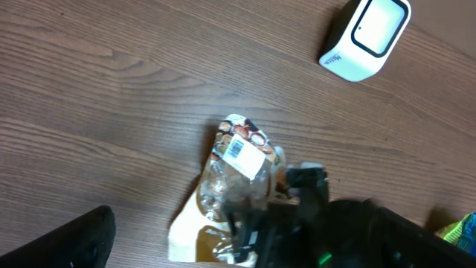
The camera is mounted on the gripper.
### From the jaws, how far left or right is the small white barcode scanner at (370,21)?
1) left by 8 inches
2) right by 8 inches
2

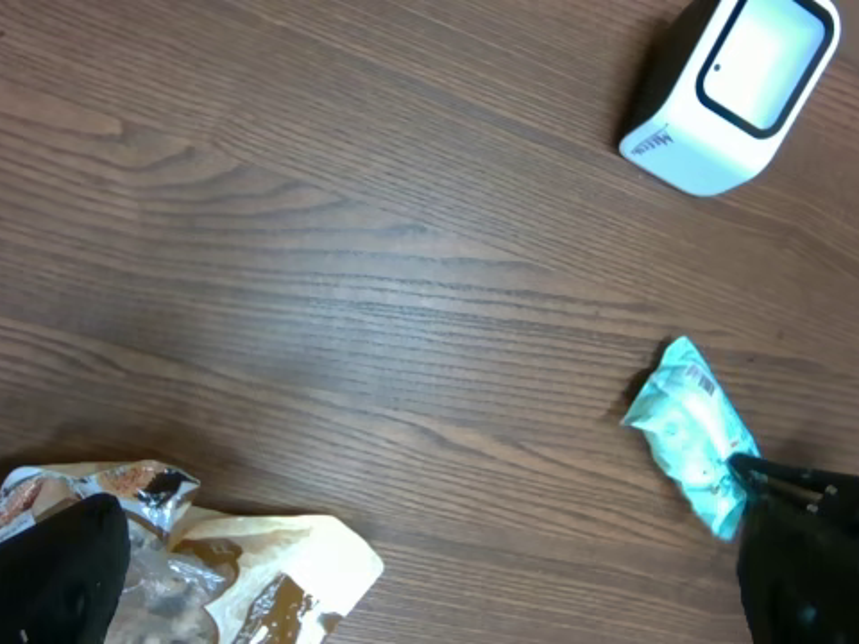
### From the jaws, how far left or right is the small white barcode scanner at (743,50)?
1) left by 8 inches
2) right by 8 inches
2

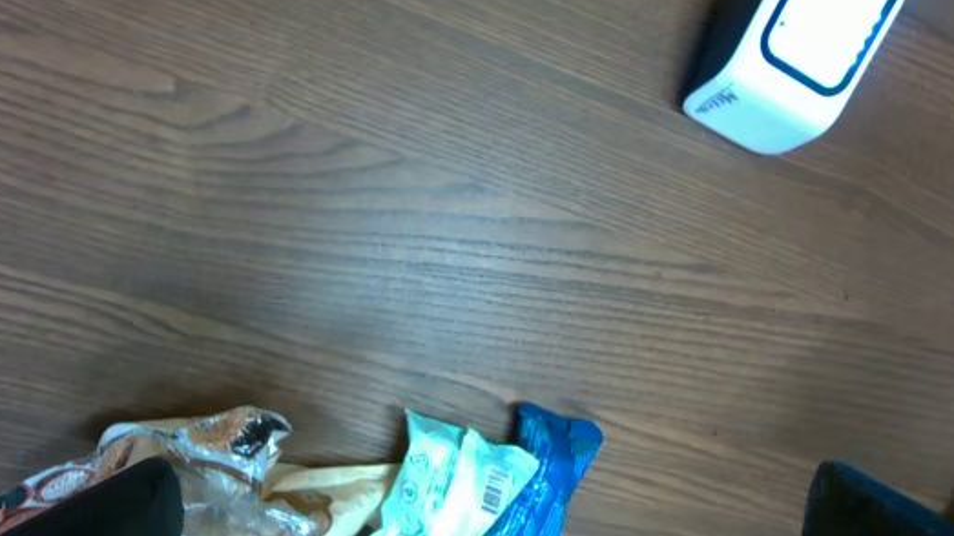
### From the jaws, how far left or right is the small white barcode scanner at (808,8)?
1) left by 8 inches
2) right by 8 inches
2

